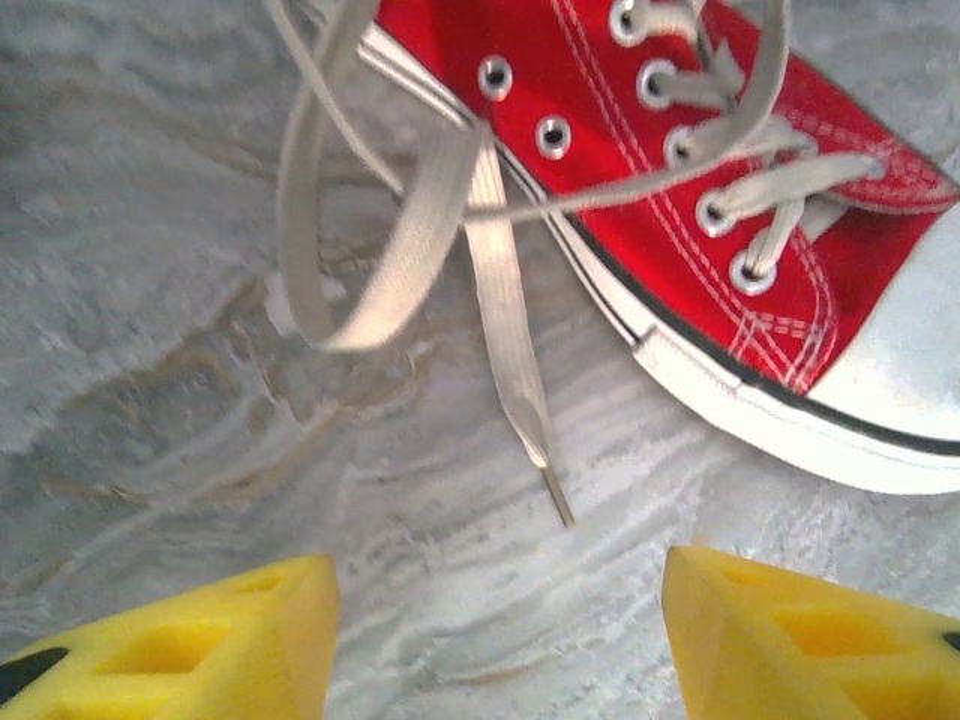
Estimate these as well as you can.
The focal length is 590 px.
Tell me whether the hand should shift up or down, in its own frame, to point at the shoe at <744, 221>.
The gripper should go up.
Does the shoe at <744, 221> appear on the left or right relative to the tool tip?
I'd say right.
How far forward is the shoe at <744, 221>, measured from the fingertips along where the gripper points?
Roughly 6.3 centimeters ahead of the tips.
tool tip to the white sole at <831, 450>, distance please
8.9 centimeters from the fingertips.
